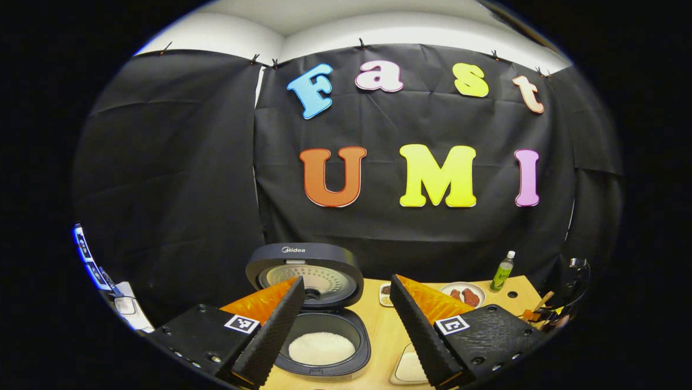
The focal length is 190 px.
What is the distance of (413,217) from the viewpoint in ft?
2.39

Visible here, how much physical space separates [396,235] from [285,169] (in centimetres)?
61.1

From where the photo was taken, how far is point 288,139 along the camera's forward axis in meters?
0.85

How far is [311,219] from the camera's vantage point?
83.7 cm

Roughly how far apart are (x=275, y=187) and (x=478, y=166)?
93.7cm

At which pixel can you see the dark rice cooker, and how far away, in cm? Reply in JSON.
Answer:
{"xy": [356, 337], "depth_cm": 29.1}

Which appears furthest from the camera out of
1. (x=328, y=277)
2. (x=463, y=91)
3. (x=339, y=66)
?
(x=339, y=66)

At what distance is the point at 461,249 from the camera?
2.185 feet

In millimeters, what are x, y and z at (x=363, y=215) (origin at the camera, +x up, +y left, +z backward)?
(-98, -73, -780)

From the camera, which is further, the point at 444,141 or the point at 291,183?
the point at 291,183

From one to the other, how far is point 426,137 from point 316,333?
0.86 metres

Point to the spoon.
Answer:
(541, 304)

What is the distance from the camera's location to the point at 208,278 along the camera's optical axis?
23.82 inches

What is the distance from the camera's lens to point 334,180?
2.659ft

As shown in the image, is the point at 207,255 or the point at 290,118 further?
the point at 290,118

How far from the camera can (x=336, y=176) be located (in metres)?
0.81

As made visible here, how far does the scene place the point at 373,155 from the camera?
757 mm

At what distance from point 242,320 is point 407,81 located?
95.9 cm

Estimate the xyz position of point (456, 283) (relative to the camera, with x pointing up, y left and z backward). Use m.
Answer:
(-0.393, -0.429, -0.558)
